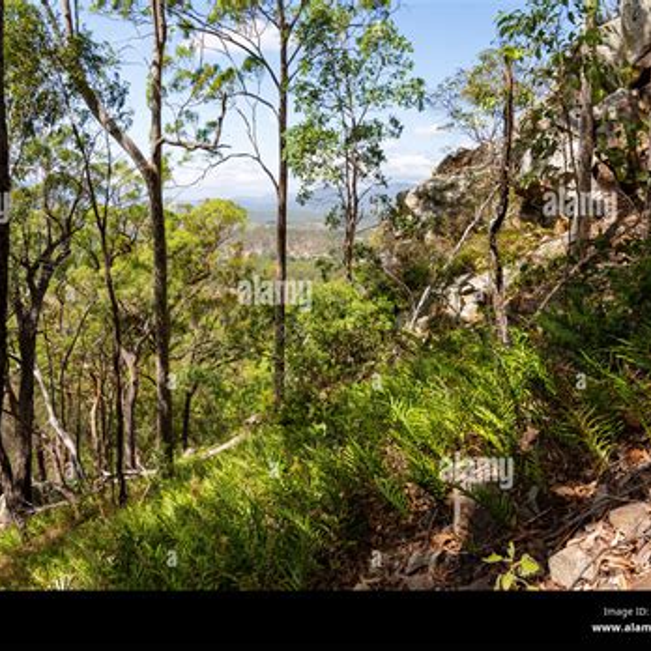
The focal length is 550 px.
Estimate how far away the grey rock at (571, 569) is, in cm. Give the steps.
Edges: (548, 567), (595, 567)
Real size ≈ 26.3 cm
Size in the image = 595 - 548 = 47 px
Distance = focal length · real size / size in the image = 550 · 26.3 / 47 = 307.8 cm
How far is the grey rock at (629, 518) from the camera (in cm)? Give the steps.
Edges: (607, 520), (650, 520)
Real size ≈ 25.1 cm
Size in the image = 650 - 607 = 43 px
Distance = focal length · real size / size in the image = 550 · 25.1 / 43 = 321.0 cm
